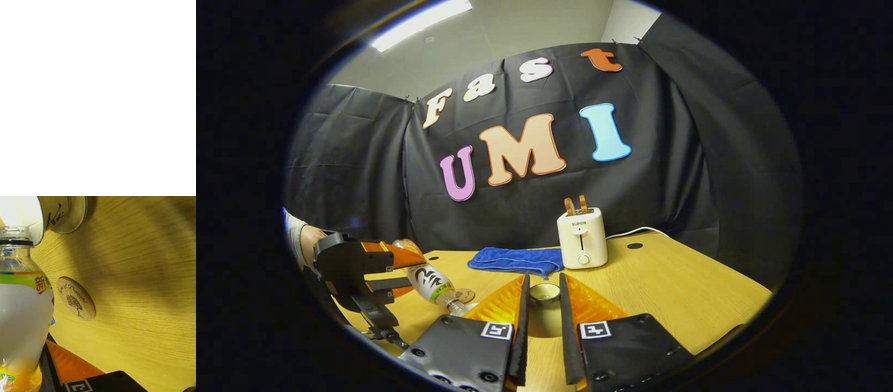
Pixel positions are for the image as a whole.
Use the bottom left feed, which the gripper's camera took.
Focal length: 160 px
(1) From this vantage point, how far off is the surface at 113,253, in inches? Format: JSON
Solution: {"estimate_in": 5.2}
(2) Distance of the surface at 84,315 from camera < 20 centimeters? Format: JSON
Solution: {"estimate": false}
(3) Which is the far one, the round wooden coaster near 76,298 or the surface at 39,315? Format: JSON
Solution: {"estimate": "round wooden coaster near 76,298"}
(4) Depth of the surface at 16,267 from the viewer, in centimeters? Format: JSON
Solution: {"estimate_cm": 8.2}
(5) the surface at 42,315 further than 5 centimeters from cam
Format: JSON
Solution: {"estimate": true}
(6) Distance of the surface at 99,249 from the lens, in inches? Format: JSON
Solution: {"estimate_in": 5.5}
